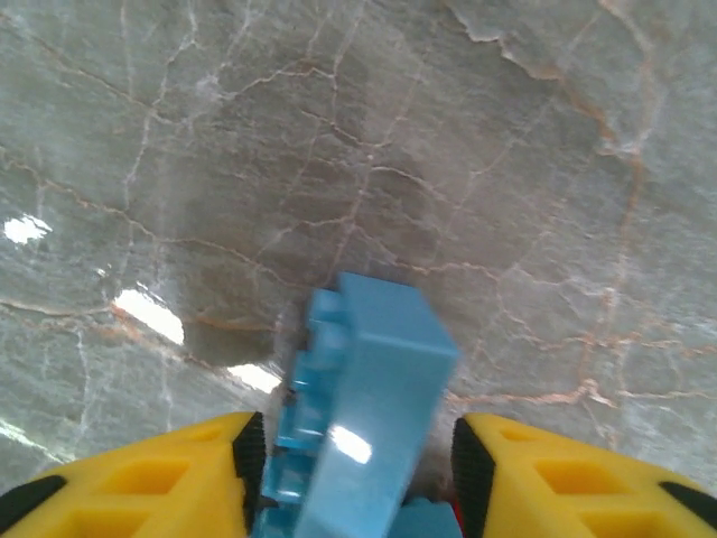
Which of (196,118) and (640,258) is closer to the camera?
(196,118)

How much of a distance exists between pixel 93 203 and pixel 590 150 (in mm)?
111

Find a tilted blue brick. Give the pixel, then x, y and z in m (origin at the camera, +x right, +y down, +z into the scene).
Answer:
[364,382], at (0.002, 0.019, 0.074)

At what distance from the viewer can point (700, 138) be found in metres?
0.104

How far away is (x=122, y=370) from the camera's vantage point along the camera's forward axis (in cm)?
10.5

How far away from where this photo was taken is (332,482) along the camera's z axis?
3.16 inches

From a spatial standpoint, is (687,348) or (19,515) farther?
(687,348)

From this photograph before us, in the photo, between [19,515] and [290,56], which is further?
[290,56]

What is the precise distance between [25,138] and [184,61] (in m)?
0.035

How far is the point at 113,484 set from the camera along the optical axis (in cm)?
6.4

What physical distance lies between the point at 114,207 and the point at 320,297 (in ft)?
0.155

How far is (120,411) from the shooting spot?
4.28 inches

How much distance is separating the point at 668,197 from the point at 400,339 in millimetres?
83

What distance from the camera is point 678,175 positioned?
0.106 metres

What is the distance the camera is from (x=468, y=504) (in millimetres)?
81

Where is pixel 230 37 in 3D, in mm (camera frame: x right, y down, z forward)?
(-24, -45, 84)

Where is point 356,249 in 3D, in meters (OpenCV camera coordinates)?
(0.001, -0.005, 0.102)

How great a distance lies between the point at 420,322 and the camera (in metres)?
0.084
